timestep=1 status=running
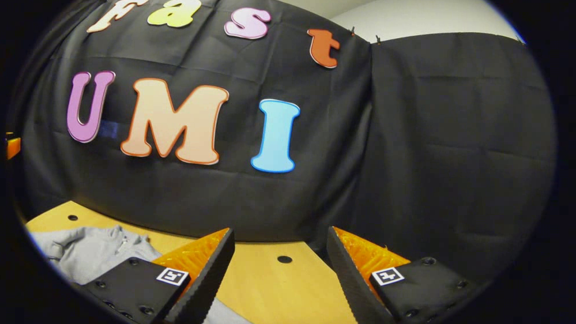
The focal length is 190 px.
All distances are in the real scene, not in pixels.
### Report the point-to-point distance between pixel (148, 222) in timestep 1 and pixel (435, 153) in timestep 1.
46.0 in

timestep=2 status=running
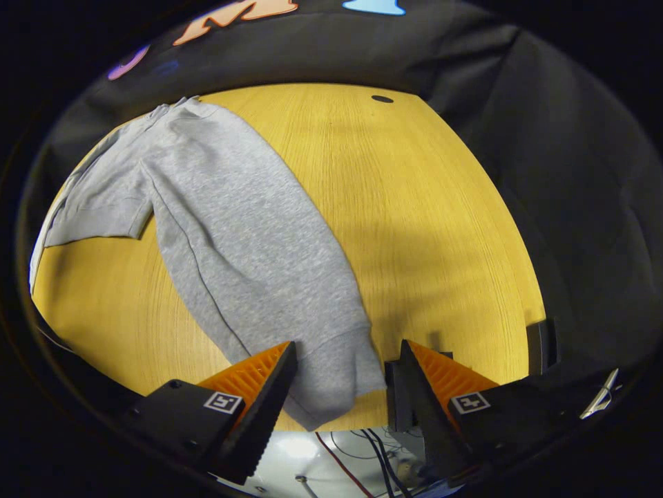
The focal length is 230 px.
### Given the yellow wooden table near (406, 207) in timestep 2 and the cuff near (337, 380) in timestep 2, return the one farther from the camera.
The yellow wooden table

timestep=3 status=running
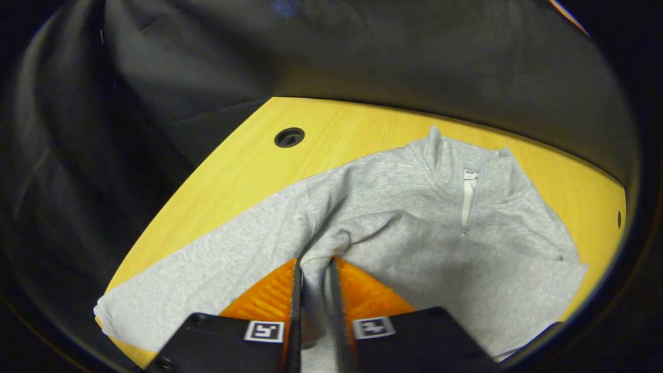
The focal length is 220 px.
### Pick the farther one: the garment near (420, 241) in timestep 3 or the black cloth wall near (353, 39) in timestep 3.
The black cloth wall

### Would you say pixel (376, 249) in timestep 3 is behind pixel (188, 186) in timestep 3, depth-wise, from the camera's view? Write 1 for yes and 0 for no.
0

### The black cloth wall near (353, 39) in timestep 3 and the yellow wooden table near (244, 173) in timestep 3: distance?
11.9 in

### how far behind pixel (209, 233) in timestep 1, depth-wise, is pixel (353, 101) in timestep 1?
9.0 in

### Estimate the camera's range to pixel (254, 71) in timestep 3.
13.8 in

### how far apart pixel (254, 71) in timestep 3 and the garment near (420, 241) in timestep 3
16.7 in

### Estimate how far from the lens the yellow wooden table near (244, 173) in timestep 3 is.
13.1 in

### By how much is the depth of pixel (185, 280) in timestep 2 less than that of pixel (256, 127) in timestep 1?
20.2 in

